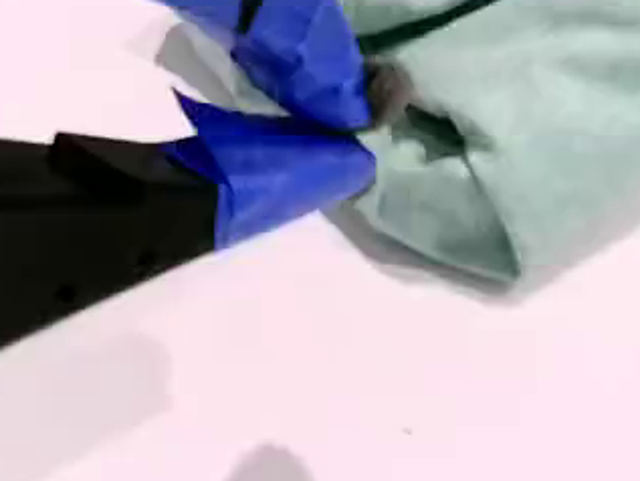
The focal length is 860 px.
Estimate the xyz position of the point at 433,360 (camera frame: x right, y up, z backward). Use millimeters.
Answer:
(21, -25, -164)

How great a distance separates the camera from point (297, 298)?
179mm

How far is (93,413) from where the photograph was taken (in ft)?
0.536

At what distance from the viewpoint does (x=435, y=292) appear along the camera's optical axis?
0.581ft

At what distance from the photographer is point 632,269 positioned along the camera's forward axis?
0.576ft

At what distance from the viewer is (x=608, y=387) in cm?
15.5

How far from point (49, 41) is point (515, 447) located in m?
0.195

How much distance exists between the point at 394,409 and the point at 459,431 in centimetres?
1.2

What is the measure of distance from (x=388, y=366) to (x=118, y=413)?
0.048 m

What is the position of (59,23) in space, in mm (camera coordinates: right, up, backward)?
(-79, 74, -278)

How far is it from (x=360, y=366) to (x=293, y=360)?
0.013m

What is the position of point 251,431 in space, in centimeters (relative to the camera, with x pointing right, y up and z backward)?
(-1.1, -3.6, -15.7)

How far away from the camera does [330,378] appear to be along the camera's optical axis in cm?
16.3

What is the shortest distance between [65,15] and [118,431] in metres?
0.173

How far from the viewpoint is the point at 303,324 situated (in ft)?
0.570

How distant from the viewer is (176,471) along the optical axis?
15.2 centimetres

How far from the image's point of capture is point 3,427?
16.3cm

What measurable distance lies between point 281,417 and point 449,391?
3.0 centimetres
